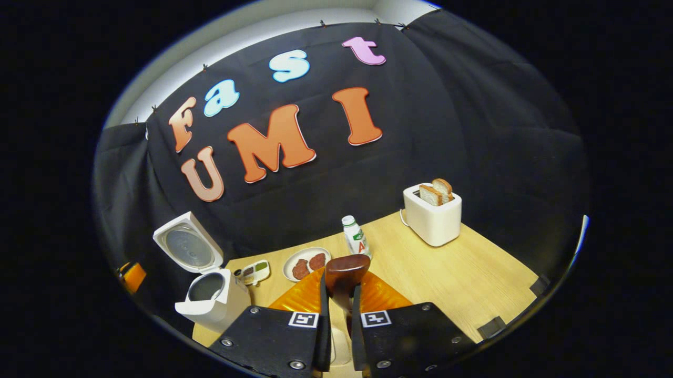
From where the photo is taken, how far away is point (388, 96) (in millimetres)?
616

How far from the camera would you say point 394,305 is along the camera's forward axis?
7.6 centimetres

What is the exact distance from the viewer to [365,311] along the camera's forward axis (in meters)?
0.073

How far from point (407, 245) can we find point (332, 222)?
1.297 feet

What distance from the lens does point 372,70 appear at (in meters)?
0.567

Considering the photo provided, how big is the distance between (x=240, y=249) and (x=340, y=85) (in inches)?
44.44

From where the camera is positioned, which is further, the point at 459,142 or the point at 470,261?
the point at 459,142

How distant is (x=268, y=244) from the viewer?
831mm

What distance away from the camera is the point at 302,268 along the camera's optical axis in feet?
1.827

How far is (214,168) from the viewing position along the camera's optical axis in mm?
670

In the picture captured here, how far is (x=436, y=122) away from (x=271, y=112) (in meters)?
0.774

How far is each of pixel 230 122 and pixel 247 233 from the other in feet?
2.195

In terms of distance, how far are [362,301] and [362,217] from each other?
2.386ft

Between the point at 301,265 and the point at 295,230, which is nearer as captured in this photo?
the point at 301,265

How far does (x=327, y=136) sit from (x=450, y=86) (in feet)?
2.371

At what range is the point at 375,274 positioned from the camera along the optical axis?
437 millimetres

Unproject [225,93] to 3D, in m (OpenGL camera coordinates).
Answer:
(-0.558, 0.558, -0.546)

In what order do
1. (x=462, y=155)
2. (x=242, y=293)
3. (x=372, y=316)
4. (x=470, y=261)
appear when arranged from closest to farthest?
(x=372, y=316) → (x=470, y=261) → (x=242, y=293) → (x=462, y=155)

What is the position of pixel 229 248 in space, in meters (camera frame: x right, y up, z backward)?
(-0.671, -0.396, -0.822)

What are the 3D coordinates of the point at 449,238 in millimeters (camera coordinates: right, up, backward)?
(342, -160, -413)

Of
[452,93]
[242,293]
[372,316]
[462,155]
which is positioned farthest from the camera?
[462,155]

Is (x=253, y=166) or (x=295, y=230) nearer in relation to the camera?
(x=253, y=166)

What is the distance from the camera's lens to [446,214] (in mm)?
378
